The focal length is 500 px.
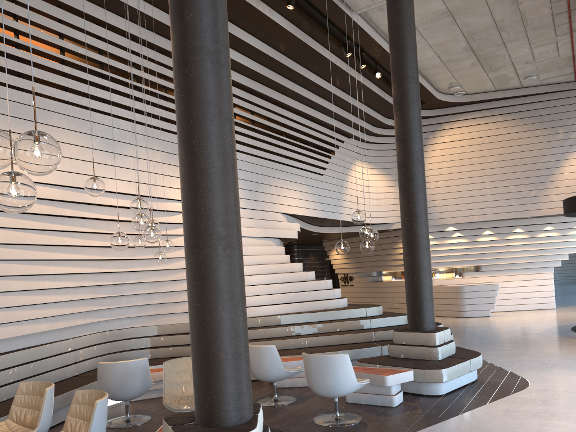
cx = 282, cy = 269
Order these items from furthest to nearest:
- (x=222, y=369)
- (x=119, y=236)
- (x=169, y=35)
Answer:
(x=169, y=35) > (x=119, y=236) > (x=222, y=369)

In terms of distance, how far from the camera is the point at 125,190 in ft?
22.8

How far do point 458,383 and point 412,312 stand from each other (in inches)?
43.4

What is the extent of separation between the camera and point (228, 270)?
3087 millimetres

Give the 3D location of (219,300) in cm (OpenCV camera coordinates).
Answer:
(-39, 19, 306)

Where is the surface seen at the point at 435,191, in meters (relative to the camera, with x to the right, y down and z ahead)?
(4.41, -2.26, 14.32)

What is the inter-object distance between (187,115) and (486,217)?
12.5m

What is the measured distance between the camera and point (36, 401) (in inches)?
182

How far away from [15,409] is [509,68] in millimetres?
12348

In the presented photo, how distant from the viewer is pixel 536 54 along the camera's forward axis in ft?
36.6

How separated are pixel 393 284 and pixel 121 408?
11.6 metres

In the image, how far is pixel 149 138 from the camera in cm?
738

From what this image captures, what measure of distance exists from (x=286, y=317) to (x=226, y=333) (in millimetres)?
5426

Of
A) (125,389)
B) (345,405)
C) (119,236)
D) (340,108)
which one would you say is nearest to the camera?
(119,236)

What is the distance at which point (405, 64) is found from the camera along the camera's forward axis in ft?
22.3

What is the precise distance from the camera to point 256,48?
8718 mm

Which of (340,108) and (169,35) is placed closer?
(169,35)

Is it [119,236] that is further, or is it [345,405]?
[345,405]

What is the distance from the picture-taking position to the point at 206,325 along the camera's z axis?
306 cm

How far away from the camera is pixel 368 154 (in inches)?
568

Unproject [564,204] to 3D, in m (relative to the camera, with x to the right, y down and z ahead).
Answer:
(5.95, -1.37, 10.45)

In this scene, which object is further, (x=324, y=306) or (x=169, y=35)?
(x=324, y=306)

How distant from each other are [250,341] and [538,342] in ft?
18.0
